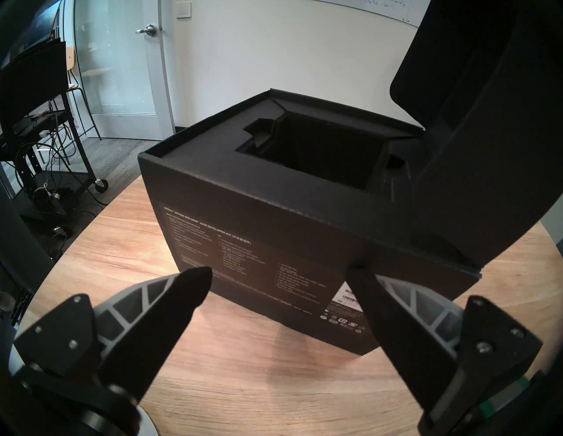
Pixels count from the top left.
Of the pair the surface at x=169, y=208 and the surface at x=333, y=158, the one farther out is the surface at x=333, y=158.
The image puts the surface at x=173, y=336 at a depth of 7.7 cm.
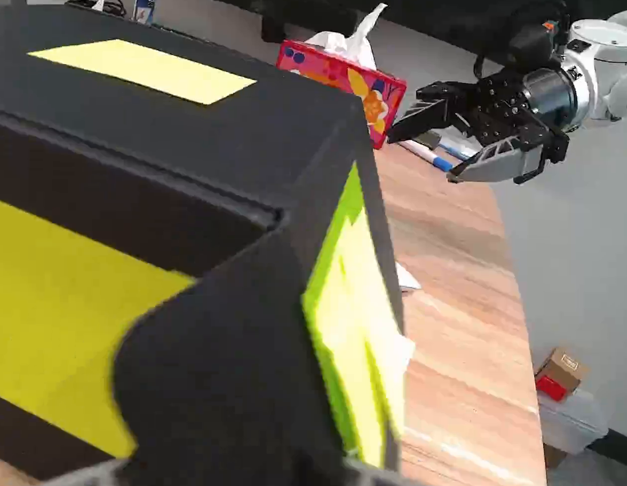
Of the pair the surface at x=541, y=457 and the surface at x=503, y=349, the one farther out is the surface at x=503, y=349.
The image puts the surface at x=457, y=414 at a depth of 32.9 cm.
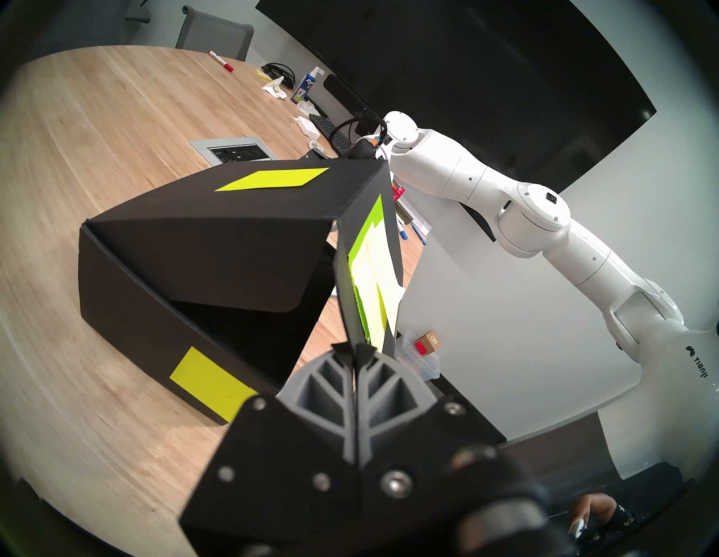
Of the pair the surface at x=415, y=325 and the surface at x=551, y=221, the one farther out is the surface at x=415, y=325.
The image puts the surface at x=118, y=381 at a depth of 25.0 cm.
